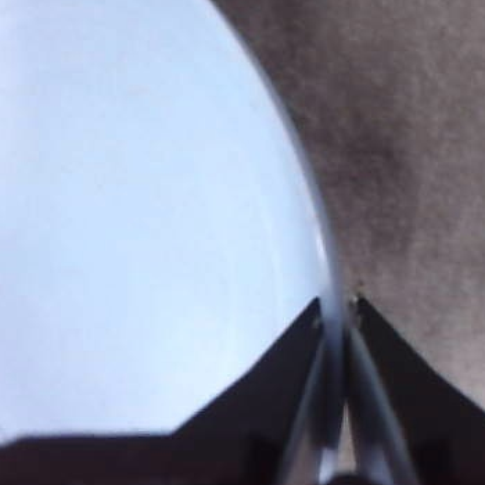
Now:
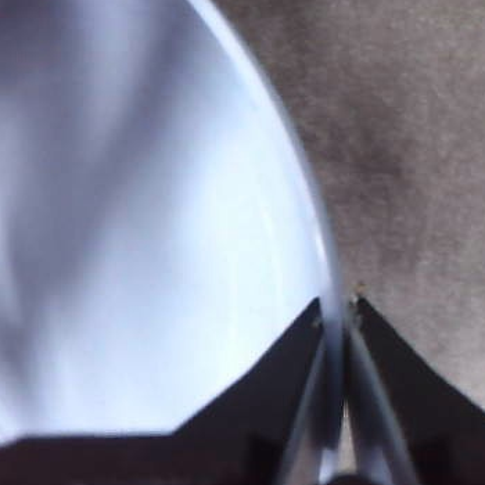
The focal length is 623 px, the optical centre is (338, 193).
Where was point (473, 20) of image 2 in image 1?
out of view
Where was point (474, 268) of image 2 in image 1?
[466, 249]
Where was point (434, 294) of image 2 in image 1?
[426, 276]
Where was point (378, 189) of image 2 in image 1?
[369, 170]
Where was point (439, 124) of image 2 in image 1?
[430, 103]
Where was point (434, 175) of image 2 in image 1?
[425, 155]
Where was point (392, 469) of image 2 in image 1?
on the gripper
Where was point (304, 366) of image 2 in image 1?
on the gripper
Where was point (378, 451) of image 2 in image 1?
on the gripper
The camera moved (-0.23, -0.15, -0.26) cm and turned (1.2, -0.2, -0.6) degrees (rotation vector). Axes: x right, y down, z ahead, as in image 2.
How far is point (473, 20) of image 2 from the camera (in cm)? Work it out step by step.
Match in image 1: out of view, so can't triangulate
Depth by eye ≈ 19.5 cm
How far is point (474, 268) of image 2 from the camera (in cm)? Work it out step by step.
Match in image 1: (466, 249)
Lens distortion: small
Corrected for the turn = (466, 249) rotated by (-1.2, 0.2, 0.6) degrees = (468, 264)
Parallax in x = 468 − 474 = -6 px, too small to triangulate
Depth by eye ≈ 19.1 cm
